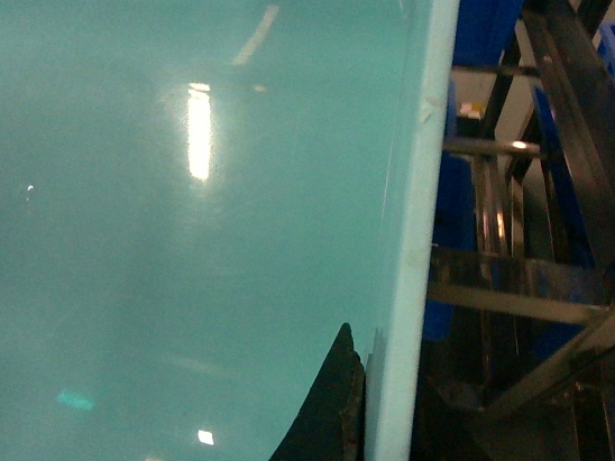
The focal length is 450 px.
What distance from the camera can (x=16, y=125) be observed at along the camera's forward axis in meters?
0.194

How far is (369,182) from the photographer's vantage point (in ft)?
0.527

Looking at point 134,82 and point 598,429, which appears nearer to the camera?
point 134,82

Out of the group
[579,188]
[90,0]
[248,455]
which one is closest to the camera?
[248,455]

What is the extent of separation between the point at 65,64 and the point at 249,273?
4.78 inches

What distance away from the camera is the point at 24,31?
7.91 inches

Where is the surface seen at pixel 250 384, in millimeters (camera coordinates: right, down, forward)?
(-20, 54, 157)

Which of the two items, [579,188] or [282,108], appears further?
[579,188]

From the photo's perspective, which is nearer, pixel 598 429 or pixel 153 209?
pixel 153 209

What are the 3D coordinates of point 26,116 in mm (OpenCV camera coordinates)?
(-118, -48, 194)

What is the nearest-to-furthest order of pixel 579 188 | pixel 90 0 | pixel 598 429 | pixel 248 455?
pixel 248 455, pixel 90 0, pixel 579 188, pixel 598 429

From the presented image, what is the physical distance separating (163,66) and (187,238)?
7.1 centimetres

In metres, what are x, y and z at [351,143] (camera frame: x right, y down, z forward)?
(0.016, -0.032, 0.165)

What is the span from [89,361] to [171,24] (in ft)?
0.449

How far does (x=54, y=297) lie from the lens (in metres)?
0.178

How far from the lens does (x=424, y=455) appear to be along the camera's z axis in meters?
0.065

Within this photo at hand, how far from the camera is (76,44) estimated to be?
0.194 m

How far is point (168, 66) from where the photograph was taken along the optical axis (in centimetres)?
18.3

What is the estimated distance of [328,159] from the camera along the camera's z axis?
16.5 centimetres

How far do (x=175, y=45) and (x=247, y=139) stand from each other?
0.052 metres

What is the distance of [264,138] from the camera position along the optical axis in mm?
171

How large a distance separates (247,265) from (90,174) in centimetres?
7.6

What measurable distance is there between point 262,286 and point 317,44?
0.094 metres
